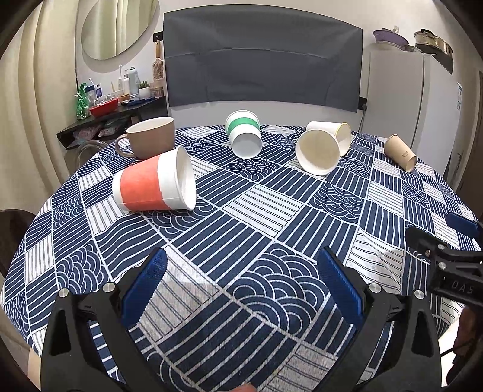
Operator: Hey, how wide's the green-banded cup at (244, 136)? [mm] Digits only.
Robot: 58
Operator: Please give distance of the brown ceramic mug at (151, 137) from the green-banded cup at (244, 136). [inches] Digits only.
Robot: 6.5
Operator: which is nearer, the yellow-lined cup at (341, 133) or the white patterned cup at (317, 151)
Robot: white patterned cup
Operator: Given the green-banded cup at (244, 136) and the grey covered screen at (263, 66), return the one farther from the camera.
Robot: grey covered screen
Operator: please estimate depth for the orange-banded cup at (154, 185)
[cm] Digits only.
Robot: 17.5
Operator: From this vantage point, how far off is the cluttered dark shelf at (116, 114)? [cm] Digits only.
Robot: 67.5
